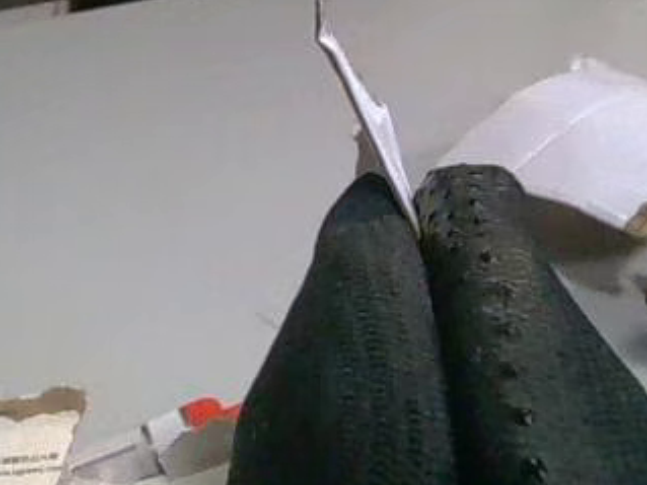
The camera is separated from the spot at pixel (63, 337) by 33.9 cm.
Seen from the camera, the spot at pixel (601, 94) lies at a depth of 47.9 cm.
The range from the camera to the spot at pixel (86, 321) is 34.9 cm.
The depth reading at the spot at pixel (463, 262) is 7.6 cm.
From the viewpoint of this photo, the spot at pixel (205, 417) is 28.5 cm away.
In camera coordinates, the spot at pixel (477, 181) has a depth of 9.4 cm.
